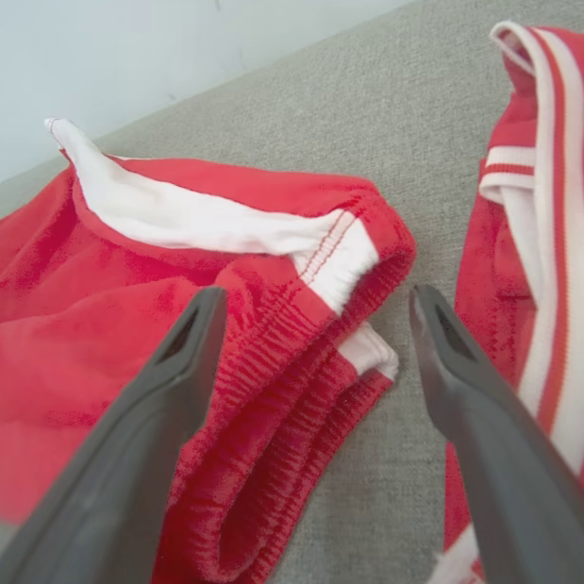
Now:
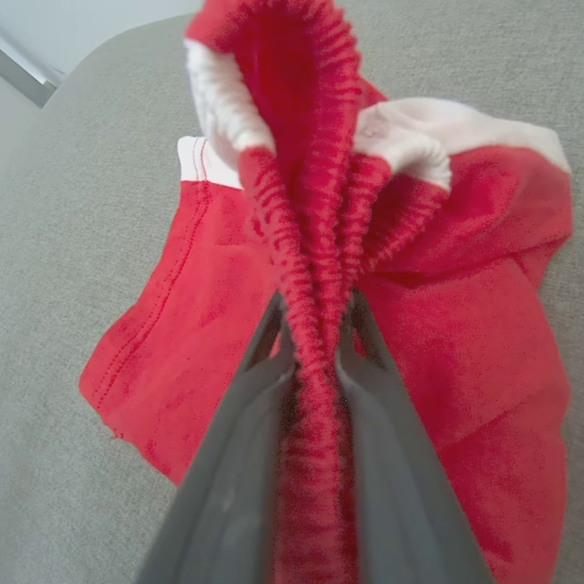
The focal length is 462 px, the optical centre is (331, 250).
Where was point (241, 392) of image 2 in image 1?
on the gripper
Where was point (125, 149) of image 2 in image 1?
out of view
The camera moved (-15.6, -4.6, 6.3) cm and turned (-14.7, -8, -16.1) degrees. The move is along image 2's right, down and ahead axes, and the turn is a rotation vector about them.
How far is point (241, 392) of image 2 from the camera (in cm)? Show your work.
In image 1: it moves with the camera, so can't triangulate
Depth by eye: about 7.2 cm
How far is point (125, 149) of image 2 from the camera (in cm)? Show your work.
In image 1: out of view, so can't triangulate
Depth by eye: about 32.4 cm
